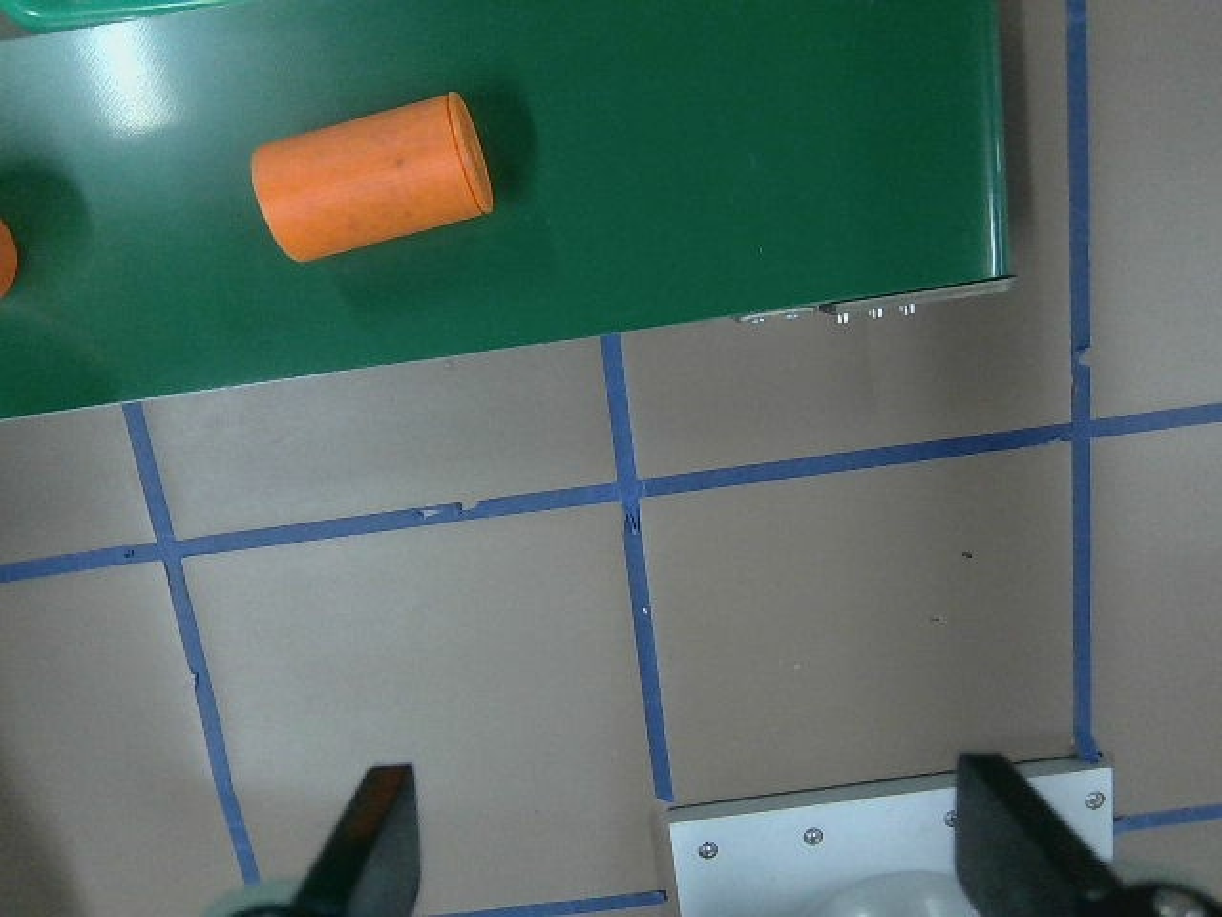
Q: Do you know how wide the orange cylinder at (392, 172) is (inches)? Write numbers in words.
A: Two inches.
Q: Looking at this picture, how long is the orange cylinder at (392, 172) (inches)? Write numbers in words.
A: Three inches.
